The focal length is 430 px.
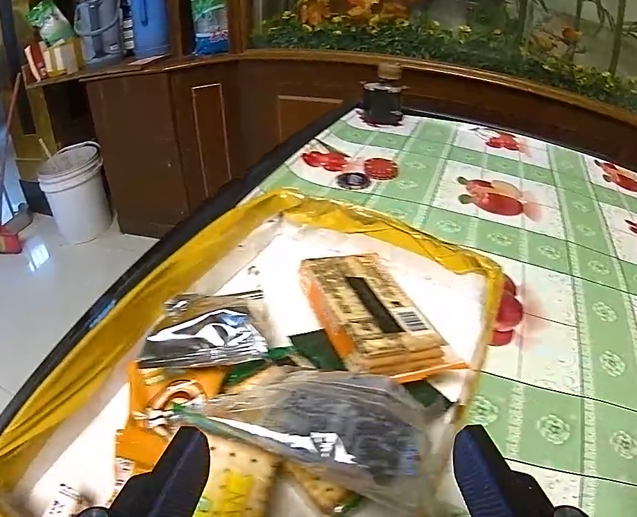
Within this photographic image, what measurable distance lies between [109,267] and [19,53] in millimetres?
1167

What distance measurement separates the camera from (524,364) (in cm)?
25.1

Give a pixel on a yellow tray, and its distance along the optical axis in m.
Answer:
(80, 355), 0.200 m

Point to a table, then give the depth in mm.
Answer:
[595, 295], 307 mm

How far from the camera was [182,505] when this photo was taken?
8.3 centimetres

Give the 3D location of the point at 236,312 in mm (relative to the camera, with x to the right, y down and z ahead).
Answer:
(-43, 28, 220)

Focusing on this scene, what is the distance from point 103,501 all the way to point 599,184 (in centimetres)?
63.9

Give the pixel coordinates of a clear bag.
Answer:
(331, 427)

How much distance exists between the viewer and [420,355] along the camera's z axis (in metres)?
0.219

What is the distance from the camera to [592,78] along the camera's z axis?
1041mm

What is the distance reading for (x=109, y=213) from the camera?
1.816 meters

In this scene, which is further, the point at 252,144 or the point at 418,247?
the point at 252,144

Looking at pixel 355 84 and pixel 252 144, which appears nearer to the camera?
pixel 355 84

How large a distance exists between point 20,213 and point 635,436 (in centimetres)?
256.5

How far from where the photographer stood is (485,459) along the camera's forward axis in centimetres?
8.8

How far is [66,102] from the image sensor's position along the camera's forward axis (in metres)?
1.654

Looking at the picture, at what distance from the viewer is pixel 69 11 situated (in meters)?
1.469

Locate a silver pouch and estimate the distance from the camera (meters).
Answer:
[202, 340], 0.210 meters

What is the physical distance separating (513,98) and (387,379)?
1.225m

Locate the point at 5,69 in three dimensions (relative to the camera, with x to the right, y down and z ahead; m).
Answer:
(-1.536, -1.007, 1.551)

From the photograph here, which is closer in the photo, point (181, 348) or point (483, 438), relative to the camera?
point (483, 438)
